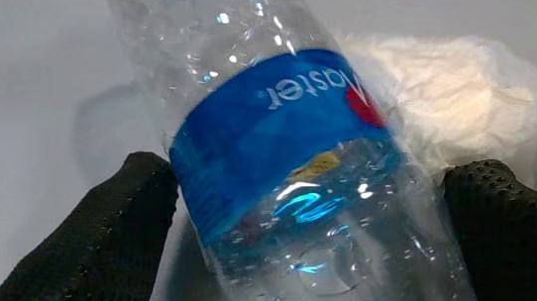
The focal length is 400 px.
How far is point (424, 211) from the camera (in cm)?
8.1
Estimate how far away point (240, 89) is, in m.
0.084
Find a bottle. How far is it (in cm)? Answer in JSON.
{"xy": [331, 251], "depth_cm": 7.0}
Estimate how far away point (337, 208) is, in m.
0.071
